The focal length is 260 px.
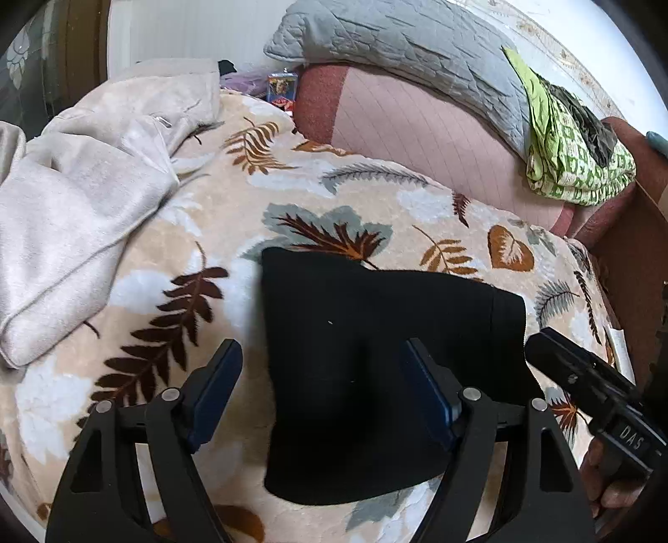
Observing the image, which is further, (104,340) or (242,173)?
(242,173)

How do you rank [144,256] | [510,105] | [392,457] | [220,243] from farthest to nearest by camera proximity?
[510,105]
[220,243]
[144,256]
[392,457]

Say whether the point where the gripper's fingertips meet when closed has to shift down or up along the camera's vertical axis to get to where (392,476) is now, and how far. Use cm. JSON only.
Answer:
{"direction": "down", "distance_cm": 8.0}

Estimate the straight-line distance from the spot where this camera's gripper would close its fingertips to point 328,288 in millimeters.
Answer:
35

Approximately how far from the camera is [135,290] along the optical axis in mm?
164

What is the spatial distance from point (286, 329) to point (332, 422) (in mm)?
56

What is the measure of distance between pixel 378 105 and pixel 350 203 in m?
0.268

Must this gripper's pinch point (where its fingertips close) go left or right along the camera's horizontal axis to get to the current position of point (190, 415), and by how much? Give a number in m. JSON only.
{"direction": "left", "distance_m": 0.040}

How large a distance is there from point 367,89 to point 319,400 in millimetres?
516

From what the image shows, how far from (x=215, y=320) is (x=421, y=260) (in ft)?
0.743

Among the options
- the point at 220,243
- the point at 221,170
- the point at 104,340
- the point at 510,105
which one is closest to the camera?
the point at 104,340

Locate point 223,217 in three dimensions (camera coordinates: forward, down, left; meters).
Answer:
(0.248, -0.057, 0.100)

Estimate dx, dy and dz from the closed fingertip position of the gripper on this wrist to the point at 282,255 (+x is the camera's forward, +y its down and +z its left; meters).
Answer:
(0.044, -0.046, 0.026)

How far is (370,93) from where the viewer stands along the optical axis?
405 mm

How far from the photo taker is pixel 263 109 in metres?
0.412

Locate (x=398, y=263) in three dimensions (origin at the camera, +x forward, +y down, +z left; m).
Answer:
(0.269, -0.010, -0.083)

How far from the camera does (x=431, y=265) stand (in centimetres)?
28.0

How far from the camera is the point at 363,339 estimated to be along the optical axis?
0.467 ft

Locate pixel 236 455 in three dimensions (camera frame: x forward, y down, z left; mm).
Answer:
(123, 112, 52)

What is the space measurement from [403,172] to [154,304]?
0.439m

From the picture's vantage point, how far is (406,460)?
0.112 metres

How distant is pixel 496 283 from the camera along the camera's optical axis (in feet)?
0.944

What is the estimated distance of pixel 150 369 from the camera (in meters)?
0.143

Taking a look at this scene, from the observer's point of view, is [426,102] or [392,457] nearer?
[392,457]

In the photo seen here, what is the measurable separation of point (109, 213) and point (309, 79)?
0.466 meters

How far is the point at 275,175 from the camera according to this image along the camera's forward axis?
1.069ft

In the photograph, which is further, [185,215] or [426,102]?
[426,102]
